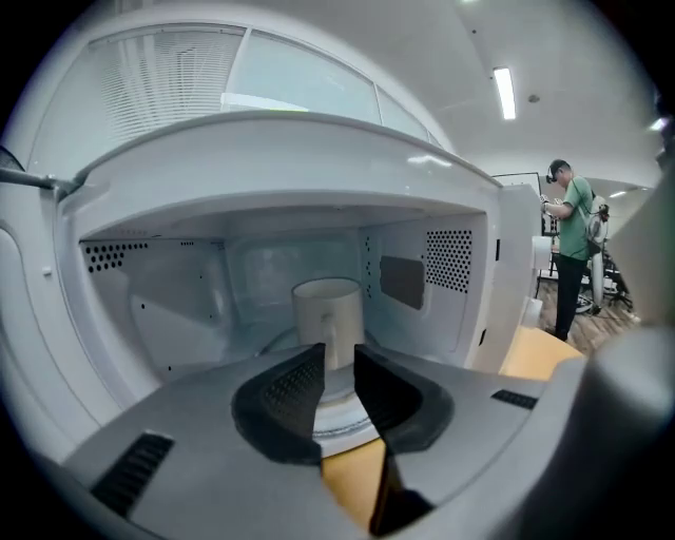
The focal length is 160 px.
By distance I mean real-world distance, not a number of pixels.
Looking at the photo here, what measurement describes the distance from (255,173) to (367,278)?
1.019 feet

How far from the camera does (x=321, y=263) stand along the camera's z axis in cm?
34.2

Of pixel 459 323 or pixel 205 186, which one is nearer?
pixel 205 186

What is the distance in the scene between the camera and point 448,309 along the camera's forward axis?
0.160 meters

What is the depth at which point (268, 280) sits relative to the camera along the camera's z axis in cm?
31.2

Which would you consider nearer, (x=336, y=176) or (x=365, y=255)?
(x=336, y=176)

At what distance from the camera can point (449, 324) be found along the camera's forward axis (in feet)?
0.519

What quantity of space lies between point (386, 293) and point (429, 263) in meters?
0.114

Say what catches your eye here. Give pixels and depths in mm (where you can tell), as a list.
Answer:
- person (572, 243)
- white cup (329, 317): 147 mm

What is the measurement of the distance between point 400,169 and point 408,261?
6.62 inches

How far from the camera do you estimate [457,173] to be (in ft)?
0.278

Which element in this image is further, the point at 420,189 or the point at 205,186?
the point at 420,189

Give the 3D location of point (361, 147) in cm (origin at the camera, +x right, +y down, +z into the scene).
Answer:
(0.9, -5.5, 6.0)

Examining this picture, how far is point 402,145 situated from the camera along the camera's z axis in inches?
2.63

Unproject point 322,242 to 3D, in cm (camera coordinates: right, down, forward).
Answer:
(-3.8, -5.9, 33.5)

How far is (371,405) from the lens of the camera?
0.246 feet

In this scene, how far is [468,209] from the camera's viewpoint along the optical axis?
0.347ft

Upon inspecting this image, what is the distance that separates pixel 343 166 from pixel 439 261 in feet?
0.527
